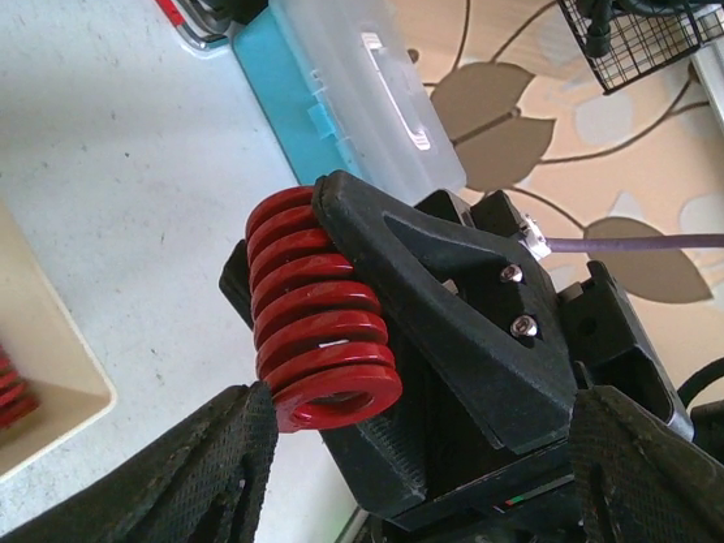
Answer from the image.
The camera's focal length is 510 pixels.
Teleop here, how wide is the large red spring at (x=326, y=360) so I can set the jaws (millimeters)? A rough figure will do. Roughly 27 mm.
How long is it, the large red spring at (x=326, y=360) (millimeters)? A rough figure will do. Roughly 56 mm.
